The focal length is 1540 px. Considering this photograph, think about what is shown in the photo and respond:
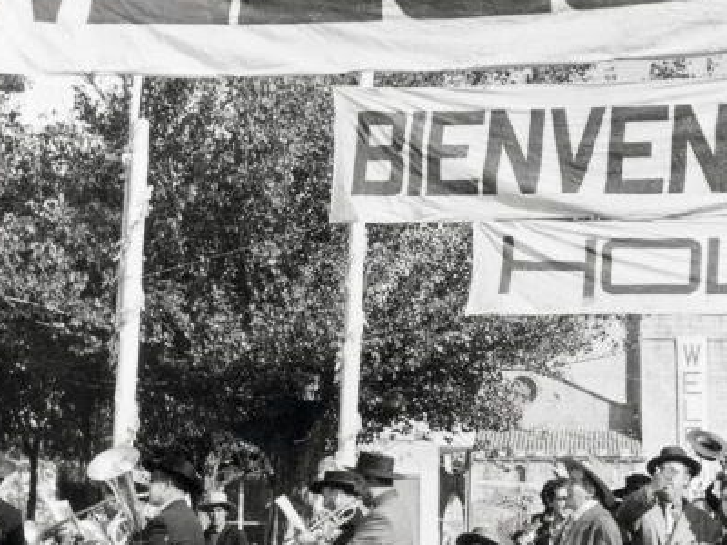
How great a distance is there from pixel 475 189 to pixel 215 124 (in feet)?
39.9

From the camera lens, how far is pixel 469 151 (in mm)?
7960

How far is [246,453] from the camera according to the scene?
29095 mm

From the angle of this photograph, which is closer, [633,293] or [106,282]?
[633,293]

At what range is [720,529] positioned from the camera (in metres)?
11.0

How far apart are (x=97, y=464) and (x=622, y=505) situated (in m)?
4.23

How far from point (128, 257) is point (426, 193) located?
10.3 ft

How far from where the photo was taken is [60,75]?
7.46 meters

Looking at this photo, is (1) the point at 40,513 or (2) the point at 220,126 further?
(1) the point at 40,513

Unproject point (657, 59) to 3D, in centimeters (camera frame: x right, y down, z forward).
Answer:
(127, -93, 667)

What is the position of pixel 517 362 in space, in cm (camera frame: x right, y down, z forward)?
(205, 120, 2051)

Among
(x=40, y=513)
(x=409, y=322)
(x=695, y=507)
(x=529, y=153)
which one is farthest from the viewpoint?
(x=40, y=513)

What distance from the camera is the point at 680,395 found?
2083 inches

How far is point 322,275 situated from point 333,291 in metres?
0.29

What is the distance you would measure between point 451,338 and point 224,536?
6644 mm

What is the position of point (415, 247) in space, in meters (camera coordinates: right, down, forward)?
(0.63, -0.30, 18.73)

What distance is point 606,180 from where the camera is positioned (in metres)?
7.74

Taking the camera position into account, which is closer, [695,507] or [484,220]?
[484,220]

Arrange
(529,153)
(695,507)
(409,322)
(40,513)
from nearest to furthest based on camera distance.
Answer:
(529,153)
(695,507)
(409,322)
(40,513)

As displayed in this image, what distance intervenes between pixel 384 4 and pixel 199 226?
12873mm

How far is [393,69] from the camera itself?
23.0 ft

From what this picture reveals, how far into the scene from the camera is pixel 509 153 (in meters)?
7.91

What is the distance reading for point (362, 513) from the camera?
31.2ft
